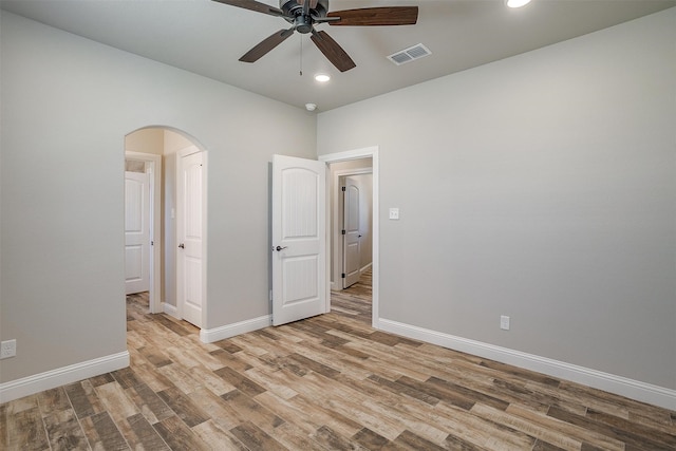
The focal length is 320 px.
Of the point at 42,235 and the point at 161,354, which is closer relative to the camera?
the point at 42,235

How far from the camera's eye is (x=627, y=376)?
242 cm

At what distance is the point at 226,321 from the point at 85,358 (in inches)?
49.2

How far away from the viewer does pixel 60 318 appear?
2.54 m

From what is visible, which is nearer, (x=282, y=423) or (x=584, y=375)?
(x=282, y=423)

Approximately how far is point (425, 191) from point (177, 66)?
279 cm

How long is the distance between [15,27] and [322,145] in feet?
10.1

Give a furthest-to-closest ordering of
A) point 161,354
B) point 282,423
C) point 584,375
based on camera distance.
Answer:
point 161,354, point 584,375, point 282,423

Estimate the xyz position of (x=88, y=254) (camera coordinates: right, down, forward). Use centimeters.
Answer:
(-206, 24, 266)

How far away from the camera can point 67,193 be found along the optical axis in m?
2.56

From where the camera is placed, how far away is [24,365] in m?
2.39

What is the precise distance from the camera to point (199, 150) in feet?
12.4

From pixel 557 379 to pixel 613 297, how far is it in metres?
0.81

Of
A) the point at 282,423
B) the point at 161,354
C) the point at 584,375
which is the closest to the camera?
the point at 282,423

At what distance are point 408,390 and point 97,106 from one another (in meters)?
3.43

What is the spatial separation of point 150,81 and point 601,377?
15.0 ft

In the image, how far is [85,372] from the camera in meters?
2.64

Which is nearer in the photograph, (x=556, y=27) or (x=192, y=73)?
(x=556, y=27)

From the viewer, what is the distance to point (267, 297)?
13.0 ft

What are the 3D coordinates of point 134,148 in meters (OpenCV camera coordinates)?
(-2.70, -1.02, 4.28)

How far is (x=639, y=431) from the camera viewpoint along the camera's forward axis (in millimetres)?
2029

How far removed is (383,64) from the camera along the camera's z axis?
3.07 m

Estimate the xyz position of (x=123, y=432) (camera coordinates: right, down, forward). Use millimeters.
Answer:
(-1336, 1287, 2004)
